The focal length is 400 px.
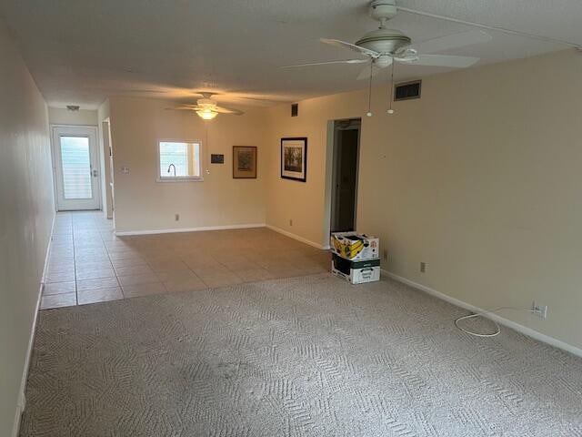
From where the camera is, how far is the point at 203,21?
2656 millimetres

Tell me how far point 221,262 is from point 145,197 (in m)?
2.59

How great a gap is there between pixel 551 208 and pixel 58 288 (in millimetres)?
5051

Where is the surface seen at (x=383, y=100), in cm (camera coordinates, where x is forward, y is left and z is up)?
(511, -117, 150)

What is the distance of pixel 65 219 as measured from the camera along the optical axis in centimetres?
900

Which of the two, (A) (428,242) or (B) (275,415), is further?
(A) (428,242)

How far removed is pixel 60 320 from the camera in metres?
3.68

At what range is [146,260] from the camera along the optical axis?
573 cm

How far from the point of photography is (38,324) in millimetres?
3586

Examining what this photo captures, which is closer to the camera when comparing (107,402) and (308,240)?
(107,402)

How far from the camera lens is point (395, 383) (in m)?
2.81

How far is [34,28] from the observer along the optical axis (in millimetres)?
2912

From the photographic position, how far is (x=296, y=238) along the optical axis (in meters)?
7.38

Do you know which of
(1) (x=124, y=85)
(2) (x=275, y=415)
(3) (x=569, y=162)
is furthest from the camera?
(1) (x=124, y=85)

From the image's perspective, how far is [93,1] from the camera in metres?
2.34

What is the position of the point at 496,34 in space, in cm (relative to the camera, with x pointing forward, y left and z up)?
(280, -143, 129)

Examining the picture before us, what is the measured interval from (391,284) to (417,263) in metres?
0.42

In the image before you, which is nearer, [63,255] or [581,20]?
[581,20]

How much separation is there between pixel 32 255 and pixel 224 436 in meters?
2.52

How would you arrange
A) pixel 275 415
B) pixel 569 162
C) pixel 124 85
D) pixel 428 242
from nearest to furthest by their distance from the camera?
pixel 275 415 < pixel 569 162 < pixel 428 242 < pixel 124 85

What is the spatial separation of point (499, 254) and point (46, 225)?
19.7 ft

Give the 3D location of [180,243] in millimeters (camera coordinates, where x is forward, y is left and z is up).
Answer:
(6848, 1883, -426)

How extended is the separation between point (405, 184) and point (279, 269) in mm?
1977
